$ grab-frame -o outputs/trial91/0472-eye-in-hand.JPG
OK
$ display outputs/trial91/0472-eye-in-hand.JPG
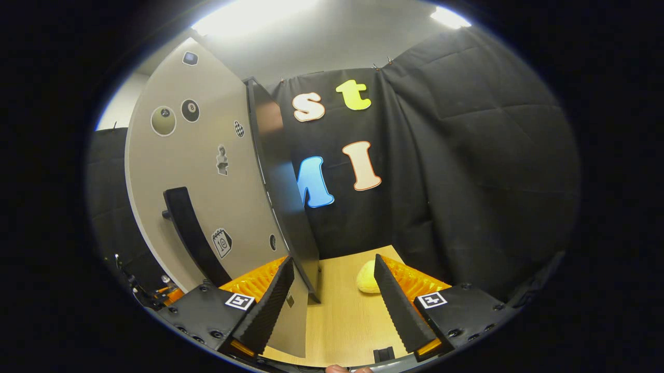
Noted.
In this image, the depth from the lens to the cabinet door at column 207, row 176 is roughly 18.5 cm.
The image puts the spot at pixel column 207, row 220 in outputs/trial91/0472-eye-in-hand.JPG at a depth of 16.7 cm.
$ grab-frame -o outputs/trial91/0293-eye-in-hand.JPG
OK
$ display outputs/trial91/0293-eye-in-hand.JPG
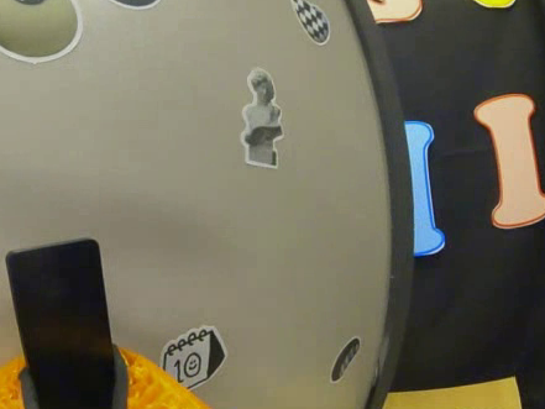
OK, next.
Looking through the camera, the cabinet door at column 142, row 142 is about 15.1 cm away.
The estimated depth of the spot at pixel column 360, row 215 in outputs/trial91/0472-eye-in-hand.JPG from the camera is 91.5 cm.
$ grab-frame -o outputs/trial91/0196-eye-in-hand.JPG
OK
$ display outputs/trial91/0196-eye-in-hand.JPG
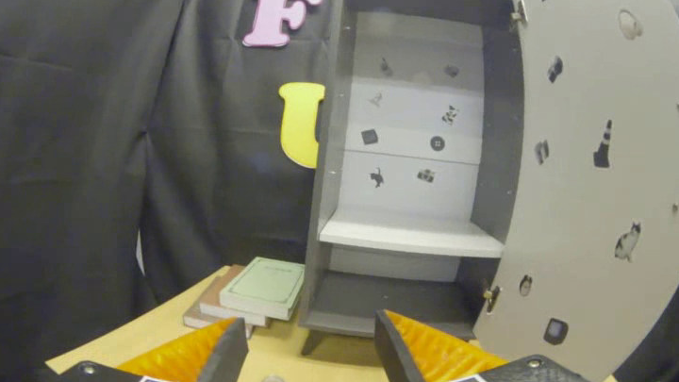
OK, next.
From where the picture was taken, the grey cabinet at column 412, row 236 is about 63.3 cm away.
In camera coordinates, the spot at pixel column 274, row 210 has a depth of 111.3 cm.
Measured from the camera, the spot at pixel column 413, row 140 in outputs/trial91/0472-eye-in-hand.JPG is 79.0 cm away.
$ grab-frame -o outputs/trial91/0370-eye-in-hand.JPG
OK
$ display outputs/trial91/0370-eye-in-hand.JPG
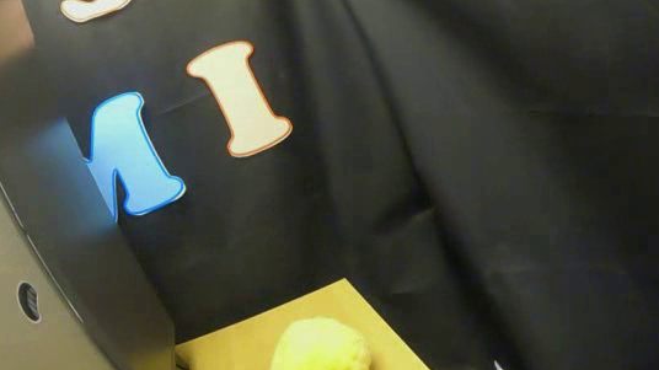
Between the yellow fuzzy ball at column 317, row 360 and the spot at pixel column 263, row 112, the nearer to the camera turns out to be the yellow fuzzy ball at column 317, row 360.
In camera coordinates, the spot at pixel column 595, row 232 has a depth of 59.0 cm.
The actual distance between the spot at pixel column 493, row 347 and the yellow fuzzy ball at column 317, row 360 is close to 55.6 cm.
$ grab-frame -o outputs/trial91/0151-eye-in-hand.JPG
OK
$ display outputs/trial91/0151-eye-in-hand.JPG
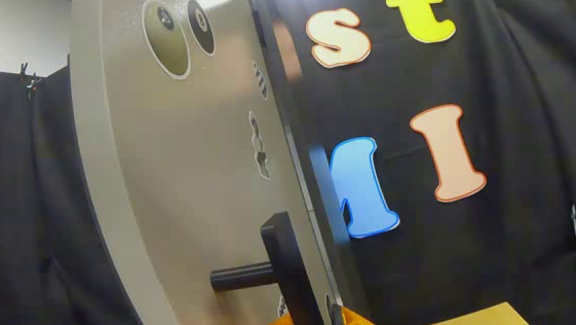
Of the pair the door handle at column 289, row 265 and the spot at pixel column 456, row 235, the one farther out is the spot at pixel column 456, row 235.
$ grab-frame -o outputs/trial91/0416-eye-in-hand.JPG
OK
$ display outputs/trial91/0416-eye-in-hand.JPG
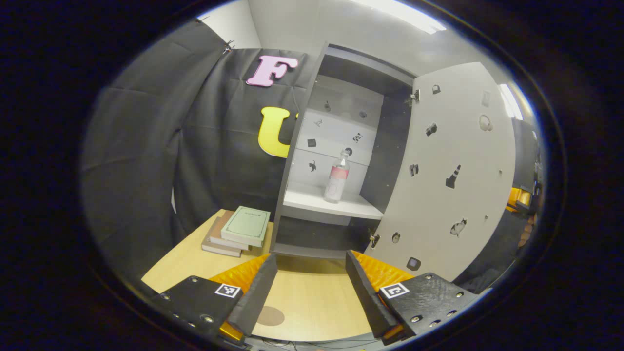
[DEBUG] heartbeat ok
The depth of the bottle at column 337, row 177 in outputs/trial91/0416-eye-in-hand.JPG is 57.3 cm.
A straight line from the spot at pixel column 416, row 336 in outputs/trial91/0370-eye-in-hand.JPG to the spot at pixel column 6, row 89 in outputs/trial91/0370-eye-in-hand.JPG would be 105.0 cm long.
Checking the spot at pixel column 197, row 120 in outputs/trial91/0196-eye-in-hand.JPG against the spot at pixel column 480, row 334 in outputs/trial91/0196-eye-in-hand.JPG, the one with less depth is the spot at pixel column 480, row 334 in outputs/trial91/0196-eye-in-hand.JPG.
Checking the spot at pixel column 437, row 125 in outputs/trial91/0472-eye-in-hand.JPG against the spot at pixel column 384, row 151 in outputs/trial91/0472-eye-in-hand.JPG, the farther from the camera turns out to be the spot at pixel column 384, row 151 in outputs/trial91/0472-eye-in-hand.JPG.
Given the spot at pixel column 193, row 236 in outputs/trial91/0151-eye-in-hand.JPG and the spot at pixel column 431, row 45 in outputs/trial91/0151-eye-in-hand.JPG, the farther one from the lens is the spot at pixel column 431, row 45 in outputs/trial91/0151-eye-in-hand.JPG.
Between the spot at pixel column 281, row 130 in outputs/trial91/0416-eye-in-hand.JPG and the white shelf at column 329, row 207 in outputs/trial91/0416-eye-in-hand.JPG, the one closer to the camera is the white shelf at column 329, row 207 in outputs/trial91/0416-eye-in-hand.JPG.
